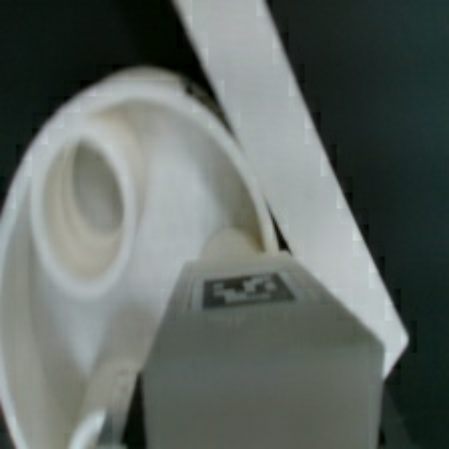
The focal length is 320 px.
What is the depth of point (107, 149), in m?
0.105
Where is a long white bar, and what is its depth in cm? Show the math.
Pixel: (271, 141)
Endpoints: (267, 195), (328, 167)
Span in pixels = √((328 - 267)² + (195 - 167)²) = 67 px
True span ≈ 2.1 cm
Distance = focal length × true span / span in pixels = 320 × 2.1 / 67 = 10.0 cm
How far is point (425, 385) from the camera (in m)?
0.160
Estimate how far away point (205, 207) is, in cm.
12.7
